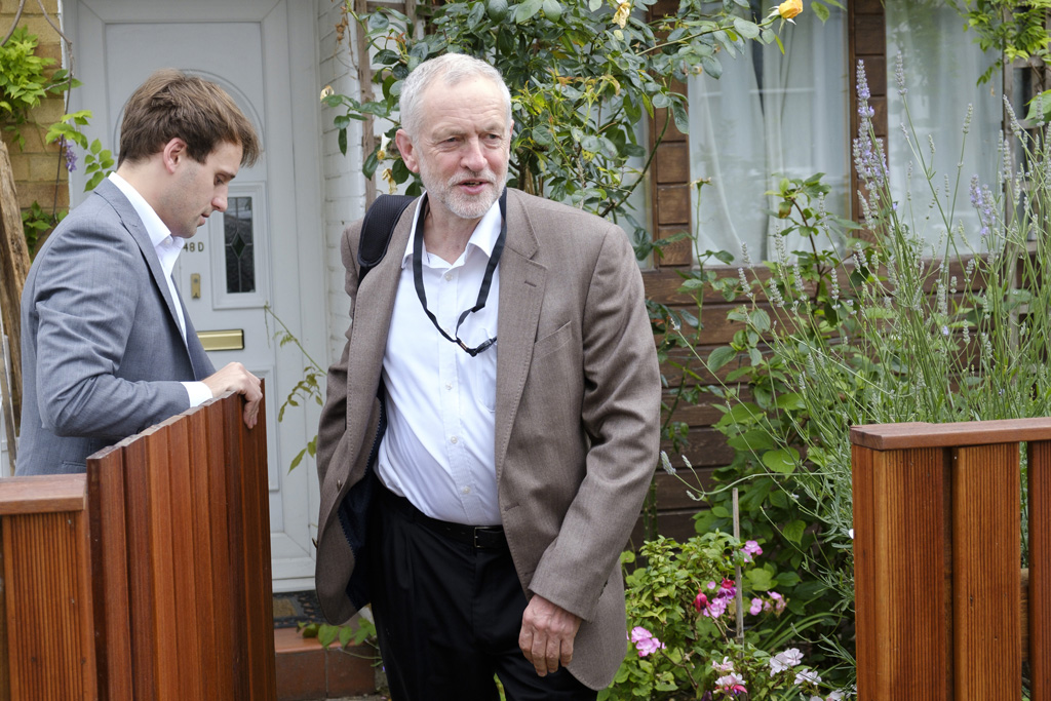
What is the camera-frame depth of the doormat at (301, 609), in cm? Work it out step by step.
Edge pixels: (273, 613), (322, 613)
Actual size across the view ≈ 20.1 cm
Apparent size = 322 − 273 = 49 px
Focal length ≈ 1020 px
Distance = focal length × actual size ÷ apparent size = 1020 × 20.1 ÷ 49 = 418.4 cm
